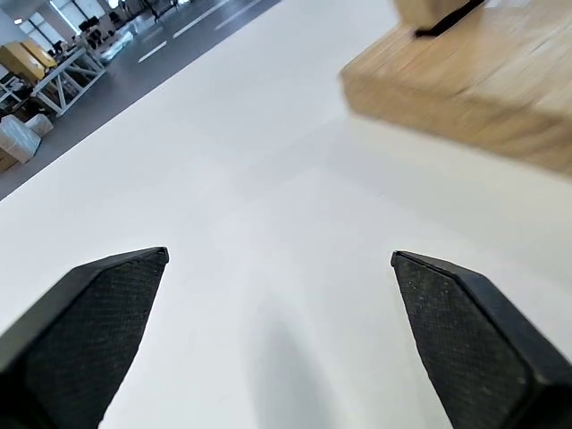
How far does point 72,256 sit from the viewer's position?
214 mm

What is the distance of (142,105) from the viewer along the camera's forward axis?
1.184 feet

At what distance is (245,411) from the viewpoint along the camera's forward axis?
0.098 meters

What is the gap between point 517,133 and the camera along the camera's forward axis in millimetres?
108

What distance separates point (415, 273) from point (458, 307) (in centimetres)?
1.8

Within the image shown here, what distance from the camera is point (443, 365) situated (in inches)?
2.72

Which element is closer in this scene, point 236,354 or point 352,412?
point 352,412

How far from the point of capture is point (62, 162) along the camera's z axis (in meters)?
0.371

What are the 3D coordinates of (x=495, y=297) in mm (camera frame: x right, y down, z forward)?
(47, 14, 61)

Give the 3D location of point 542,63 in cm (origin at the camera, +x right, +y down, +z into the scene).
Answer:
(10.5, -7.0, 10.9)

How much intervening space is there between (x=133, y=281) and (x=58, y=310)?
2.5cm

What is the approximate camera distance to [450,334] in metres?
0.066

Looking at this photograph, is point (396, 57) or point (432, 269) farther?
point (396, 57)

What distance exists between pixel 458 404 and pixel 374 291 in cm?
4.0

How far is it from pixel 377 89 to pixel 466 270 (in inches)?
4.88

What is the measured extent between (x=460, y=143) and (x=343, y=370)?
0.357ft

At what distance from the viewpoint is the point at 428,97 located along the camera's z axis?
131 mm

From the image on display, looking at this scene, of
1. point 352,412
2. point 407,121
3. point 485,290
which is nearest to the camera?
point 485,290

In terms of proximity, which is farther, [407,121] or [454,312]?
[407,121]

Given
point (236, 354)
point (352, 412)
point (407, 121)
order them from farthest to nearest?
point (407, 121) > point (236, 354) > point (352, 412)

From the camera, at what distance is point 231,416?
0.099 metres

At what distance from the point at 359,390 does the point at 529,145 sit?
0.113m

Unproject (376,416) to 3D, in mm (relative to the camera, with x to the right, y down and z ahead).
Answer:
(27, 53, 80)
